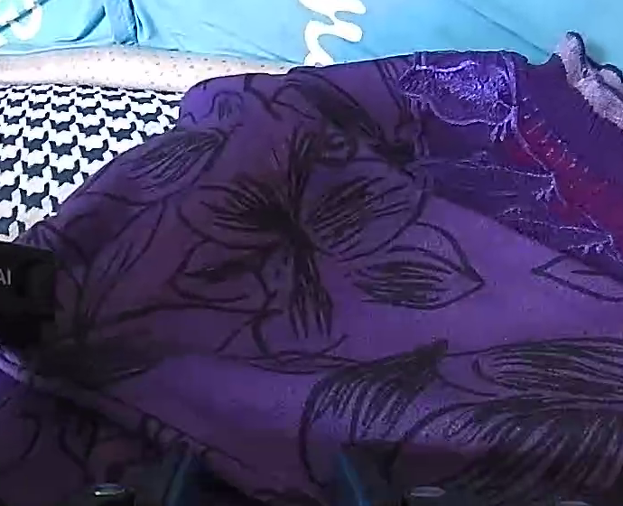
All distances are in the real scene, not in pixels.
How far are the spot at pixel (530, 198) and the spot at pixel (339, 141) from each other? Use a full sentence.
Measured in 3D, the distance from the spot at pixel (530, 198) to the spot at pixel (339, 141) is 8.1 cm.

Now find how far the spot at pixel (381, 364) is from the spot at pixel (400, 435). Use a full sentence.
From the spot at pixel (400, 435) to the spot at pixel (381, 364) it is 3.0 cm.

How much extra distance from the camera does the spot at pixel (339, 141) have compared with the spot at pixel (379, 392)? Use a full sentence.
Relative to the camera, the spot at pixel (339, 141) is deeper than the spot at pixel (379, 392) by 7.9 cm.

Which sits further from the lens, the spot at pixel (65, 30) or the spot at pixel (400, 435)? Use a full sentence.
Out of the spot at pixel (400, 435) and the spot at pixel (65, 30), the one further from the camera is the spot at pixel (65, 30).

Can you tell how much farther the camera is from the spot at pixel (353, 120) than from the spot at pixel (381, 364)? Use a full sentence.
Seen from the camera, the spot at pixel (353, 120) lies further off than the spot at pixel (381, 364) by about 11.7 cm.

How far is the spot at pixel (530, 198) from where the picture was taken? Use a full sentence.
The spot at pixel (530, 198) lies at roughly 26.0 cm from the camera.

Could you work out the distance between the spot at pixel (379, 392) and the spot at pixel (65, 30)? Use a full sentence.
The straight-line distance between the spot at pixel (379, 392) and the spot at pixel (65, 30) is 41.3 cm.

